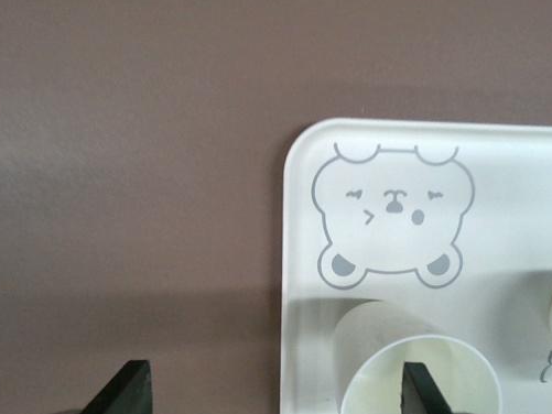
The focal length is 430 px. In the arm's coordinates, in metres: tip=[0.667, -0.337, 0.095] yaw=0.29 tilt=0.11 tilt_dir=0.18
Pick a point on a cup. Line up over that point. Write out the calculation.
Cup: at (379, 337)
Spot straight below the gripper: (269, 308)
Offset right in the picture ≈ 0.049 m
Offset up in the picture ≈ 0.004 m
Picture right, in the arm's axes = (cos(yaw), sin(yaw)) = (cos(0.29), sin(0.29)) = (0.958, 0.286)
Picture up, in the arm's axes = (-sin(yaw), cos(yaw)) = (-0.286, 0.958)
Move = offset right · picture right + offset up · picture up = 0.049 · (0.958, 0.286) + 0.004 · (-0.286, 0.958) = (0.046, 0.018) m
Target = tip + move = (0.667, -0.337) + (0.046, 0.018) = (0.713, -0.319) m
Distance to move = √(0.046² + 0.018²) = 0.049 m
Already lined up (within 0.02 m)? 0.049 ≥ 0.02, so no
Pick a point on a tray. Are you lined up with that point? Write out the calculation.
Tray: at (511, 210)
Spot straight below the gripper: (269, 308)
Offset right in the picture ≈ 0.155 m
Offset up in the picture ≈ 0.056 m
Picture right, in the arm's axes = (cos(yaw), sin(yaw)) = (cos(0.29), sin(0.29)) = (0.958, 0.286)
Picture up, in the arm's axes = (-sin(yaw), cos(yaw)) = (-0.286, 0.958)
Move = offset right · picture right + offset up · picture up = 0.155 · (0.958, 0.286) + 0.056 · (-0.286, 0.958) = (0.132, 0.098) m
Target = tip + move = (0.667, -0.337) + (0.132, 0.098) = (0.799, -0.239) m
Distance to move = √(0.132² + 0.098²) = 0.164 m
Lined up (within 0.02 m)? 0.164 ≥ 0.02, so no
